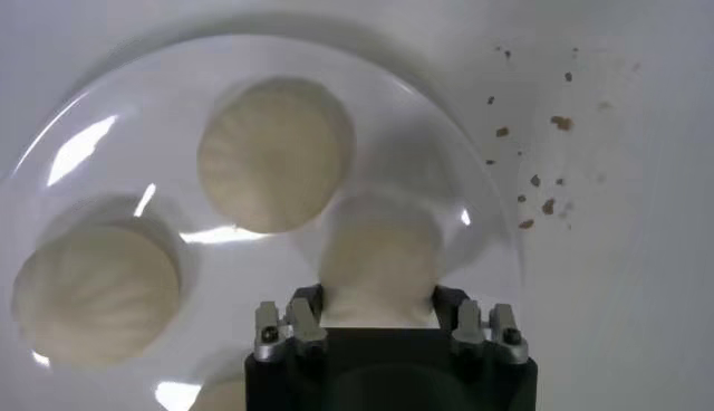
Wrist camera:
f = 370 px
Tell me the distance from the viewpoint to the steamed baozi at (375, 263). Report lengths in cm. Approx. 22.7 centimeters.
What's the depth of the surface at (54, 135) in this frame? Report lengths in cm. Approx. 19.9 centimeters.
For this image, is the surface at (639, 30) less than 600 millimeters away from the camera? Yes.
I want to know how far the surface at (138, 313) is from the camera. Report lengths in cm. Approx. 19.5 centimeters.
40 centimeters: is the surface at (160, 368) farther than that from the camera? No.
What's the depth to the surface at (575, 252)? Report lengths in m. Approx. 0.256 meters.
